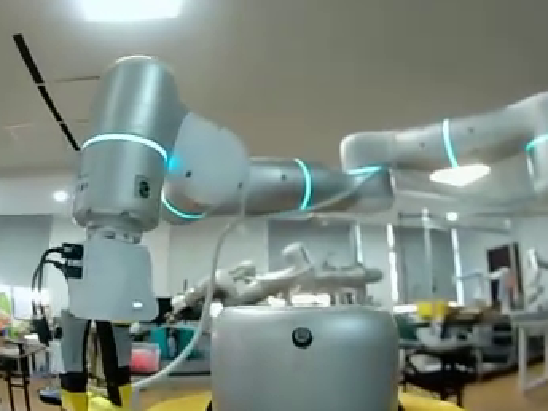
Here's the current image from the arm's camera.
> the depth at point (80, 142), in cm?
approximately 310.1cm
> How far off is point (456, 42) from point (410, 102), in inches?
approximately 32.4in
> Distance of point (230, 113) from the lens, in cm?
approximately 293.7cm
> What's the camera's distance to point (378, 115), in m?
approximately 2.932m
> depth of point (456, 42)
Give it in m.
approximately 1.926m
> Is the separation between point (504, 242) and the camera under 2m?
no
